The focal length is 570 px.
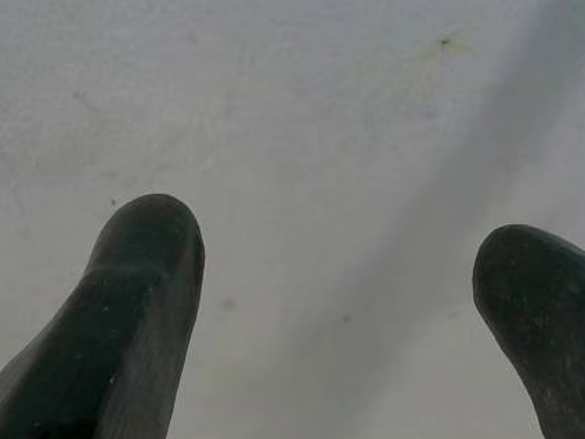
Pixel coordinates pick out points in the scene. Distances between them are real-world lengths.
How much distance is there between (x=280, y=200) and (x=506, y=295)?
255mm

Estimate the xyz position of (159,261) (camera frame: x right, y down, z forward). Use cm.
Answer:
(-1.9, 0.6, 8.0)

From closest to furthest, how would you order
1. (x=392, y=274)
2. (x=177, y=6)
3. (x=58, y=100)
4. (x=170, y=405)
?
(x=170, y=405), (x=177, y=6), (x=58, y=100), (x=392, y=274)

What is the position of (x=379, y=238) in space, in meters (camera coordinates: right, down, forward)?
(0.057, 0.013, 0.367)

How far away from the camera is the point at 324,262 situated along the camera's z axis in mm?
383

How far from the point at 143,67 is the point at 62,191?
0.11 metres

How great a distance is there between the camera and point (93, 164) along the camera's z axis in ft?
1.07

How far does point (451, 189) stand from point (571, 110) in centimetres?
8.0

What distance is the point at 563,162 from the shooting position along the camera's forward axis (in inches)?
12.72

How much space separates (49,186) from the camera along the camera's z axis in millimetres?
339

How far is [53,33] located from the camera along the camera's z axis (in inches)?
10.62

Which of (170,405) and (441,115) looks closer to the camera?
(170,405)

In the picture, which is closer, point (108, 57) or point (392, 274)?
point (108, 57)

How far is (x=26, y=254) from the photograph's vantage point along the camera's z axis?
380 mm

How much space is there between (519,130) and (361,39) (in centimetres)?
10.8

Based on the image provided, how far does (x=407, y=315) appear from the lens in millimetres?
427

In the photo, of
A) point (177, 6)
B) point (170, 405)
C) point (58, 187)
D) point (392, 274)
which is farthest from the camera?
point (392, 274)

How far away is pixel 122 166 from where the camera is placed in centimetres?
32.8

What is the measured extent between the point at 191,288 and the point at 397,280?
319 mm

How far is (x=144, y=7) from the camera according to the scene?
0.852 feet

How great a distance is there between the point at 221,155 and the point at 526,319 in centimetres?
25.2

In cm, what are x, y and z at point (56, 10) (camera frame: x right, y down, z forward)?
(-11.0, -9.7, 26.1)

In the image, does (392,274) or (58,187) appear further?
(392,274)
